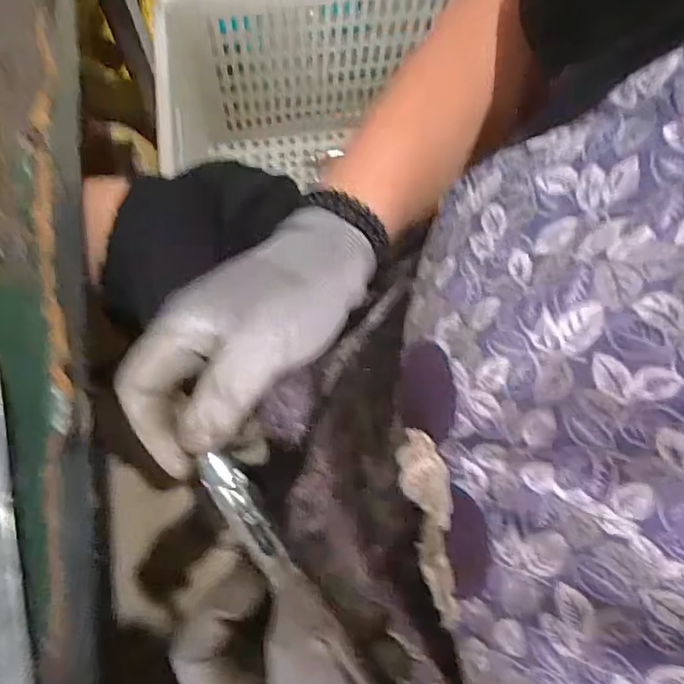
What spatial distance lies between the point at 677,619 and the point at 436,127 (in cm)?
25.9

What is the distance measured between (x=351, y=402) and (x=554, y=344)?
0.659 ft

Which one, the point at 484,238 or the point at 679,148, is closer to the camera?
the point at 679,148

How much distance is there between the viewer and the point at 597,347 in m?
0.175

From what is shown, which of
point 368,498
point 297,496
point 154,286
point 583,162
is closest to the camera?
point 583,162

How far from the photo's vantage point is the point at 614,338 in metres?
0.171

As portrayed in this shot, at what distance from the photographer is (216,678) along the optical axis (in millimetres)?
213

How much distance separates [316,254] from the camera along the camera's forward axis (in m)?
0.267

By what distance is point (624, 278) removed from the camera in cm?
17.2

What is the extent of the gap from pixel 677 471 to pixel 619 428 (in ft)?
0.060

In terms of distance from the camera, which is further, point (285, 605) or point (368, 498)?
point (368, 498)

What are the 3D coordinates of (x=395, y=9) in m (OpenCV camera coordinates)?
(0.064, -0.439, 0.794)

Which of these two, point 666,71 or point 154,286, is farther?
point 154,286

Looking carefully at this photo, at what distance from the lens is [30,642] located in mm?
233

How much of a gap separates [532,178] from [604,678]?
15.7 cm

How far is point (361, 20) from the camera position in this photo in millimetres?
802

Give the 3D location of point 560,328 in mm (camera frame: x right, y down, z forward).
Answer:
(66, -3, 182)

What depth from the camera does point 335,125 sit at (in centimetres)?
98.4

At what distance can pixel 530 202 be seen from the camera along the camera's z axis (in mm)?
204

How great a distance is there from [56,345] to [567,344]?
9.76 inches

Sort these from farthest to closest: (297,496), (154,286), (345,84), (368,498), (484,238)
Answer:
(345,84) → (154,286) → (297,496) → (368,498) → (484,238)

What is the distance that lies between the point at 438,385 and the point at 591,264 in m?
0.068

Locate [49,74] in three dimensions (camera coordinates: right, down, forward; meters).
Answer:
(-0.181, -0.164, 0.337)
